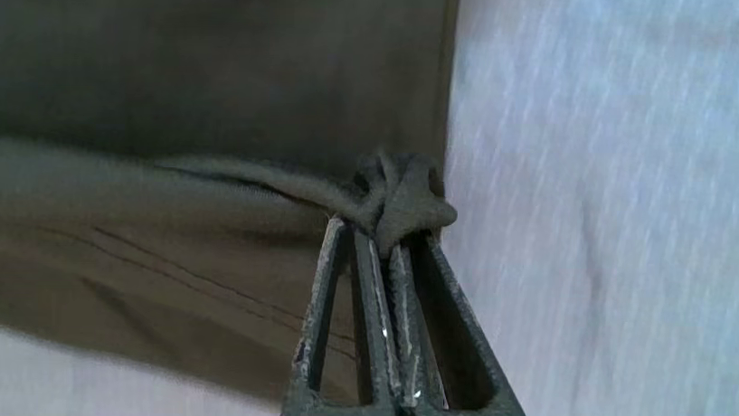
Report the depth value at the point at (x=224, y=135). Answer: 7.5 inches
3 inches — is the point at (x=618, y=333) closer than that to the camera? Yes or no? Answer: no
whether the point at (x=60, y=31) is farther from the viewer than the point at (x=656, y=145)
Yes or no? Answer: yes
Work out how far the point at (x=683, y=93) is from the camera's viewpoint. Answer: 6.4 inches
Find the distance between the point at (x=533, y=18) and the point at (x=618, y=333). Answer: 3.9 inches
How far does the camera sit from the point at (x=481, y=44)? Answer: 6.9 inches
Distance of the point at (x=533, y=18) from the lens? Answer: 6.7 inches
